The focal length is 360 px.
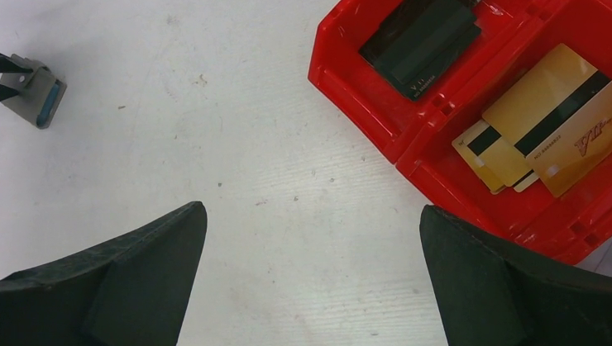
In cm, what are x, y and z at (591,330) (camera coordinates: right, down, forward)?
(4.6, 2.5, 5.6)

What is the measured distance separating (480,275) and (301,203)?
0.284 m

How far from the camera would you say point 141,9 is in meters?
0.476

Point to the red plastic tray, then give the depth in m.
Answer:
(360,101), 0.313 m

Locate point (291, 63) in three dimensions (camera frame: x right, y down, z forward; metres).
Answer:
(-0.015, -0.119, 0.389)

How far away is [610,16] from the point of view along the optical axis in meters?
0.220

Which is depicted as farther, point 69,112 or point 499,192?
point 69,112

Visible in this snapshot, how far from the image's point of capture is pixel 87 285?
7.4 centimetres

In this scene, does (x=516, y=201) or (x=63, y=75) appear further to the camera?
(x=63, y=75)

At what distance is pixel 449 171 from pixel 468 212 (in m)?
0.052

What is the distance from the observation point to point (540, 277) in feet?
0.235

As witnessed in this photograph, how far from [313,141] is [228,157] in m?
0.102

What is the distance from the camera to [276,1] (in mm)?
402

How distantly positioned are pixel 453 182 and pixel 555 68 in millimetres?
121

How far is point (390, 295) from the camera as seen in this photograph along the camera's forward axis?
33.3 cm

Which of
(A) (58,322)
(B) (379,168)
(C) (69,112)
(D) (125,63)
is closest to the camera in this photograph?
(A) (58,322)

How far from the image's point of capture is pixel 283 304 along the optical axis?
1.218 feet

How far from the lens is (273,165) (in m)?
0.388
